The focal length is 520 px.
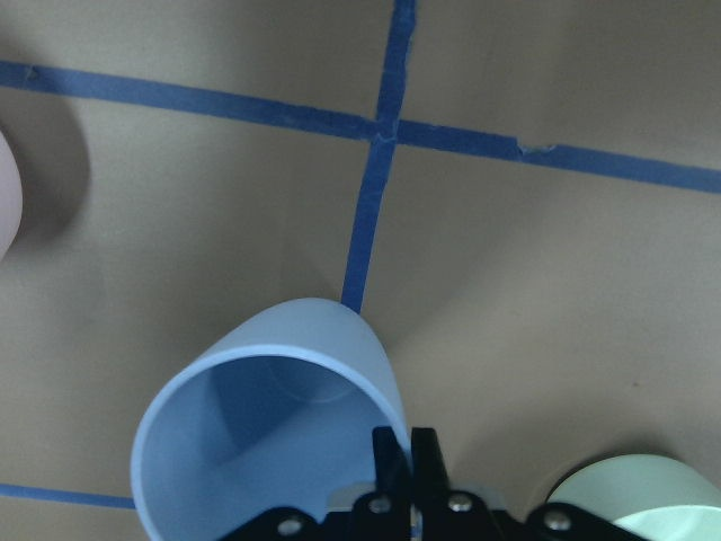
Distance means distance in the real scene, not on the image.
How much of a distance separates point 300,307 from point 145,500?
9.1 cm

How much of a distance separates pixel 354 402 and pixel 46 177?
165 mm

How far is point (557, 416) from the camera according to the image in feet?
0.904

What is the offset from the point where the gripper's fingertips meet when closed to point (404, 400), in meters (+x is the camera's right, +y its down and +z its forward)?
(0.009, 0.009, 0.111)

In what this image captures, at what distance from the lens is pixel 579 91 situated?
202 mm

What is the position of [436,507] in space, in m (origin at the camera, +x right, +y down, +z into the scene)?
(0.016, 0.051, 0.113)

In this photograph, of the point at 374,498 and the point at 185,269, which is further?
the point at 185,269

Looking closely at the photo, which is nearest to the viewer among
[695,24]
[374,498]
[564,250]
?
[374,498]

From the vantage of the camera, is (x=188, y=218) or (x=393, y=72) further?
(x=188, y=218)

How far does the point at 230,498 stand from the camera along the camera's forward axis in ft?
0.621

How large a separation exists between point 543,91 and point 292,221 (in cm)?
11.4

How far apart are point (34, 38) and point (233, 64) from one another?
7.4 centimetres

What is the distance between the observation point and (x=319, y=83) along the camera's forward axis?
201 mm

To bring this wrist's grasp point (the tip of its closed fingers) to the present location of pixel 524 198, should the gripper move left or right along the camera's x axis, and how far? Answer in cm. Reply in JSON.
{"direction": "right", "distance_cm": 5.6}

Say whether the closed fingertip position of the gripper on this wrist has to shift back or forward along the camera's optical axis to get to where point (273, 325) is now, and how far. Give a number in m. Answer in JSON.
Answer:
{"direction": "forward", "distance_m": 0.019}

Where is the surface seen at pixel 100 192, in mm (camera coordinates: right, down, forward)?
(-111, -34, 221)

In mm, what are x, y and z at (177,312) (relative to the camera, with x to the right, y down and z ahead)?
(-88, 19, 247)

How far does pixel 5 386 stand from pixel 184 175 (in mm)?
155

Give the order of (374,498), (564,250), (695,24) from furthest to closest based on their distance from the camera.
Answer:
(564,250)
(695,24)
(374,498)

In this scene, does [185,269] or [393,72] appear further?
[185,269]

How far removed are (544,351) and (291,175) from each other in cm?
14.8

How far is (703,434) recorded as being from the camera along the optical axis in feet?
0.924

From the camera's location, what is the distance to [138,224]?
22.7 cm

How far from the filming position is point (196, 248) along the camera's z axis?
0.762ft

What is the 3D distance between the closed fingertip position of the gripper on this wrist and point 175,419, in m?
0.078

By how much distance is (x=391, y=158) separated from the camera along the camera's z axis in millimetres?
214

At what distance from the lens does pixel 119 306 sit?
24.6cm
